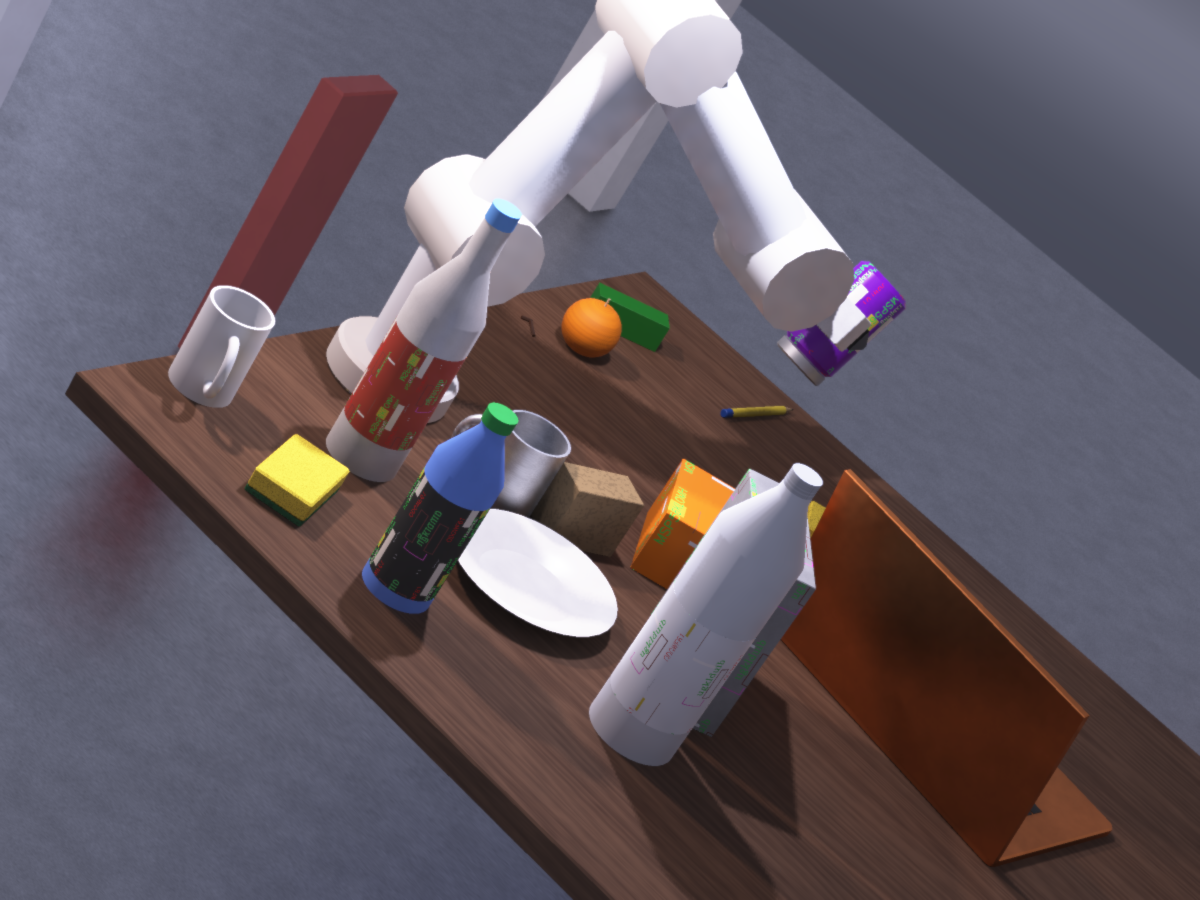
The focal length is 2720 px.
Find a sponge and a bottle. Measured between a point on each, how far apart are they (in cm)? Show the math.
Sponge: at (297, 480), depth ≈ 248.0 cm
Bottle: at (706, 622), depth ≈ 237.3 cm
Difference in the image plane ≈ 38.9 cm
Depth difference = 248.0 − 237.3 = 10.7 cm
Distance = √(difference in the image plane² + depth difference²) = √(38.9² + 10.7²) = 40.3 cm
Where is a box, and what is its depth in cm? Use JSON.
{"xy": [678, 522], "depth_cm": 269.4}
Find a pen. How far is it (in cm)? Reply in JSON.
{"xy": [754, 411], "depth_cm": 315.3}
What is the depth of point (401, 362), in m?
2.541
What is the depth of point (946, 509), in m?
5.655
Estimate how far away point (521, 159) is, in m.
2.629
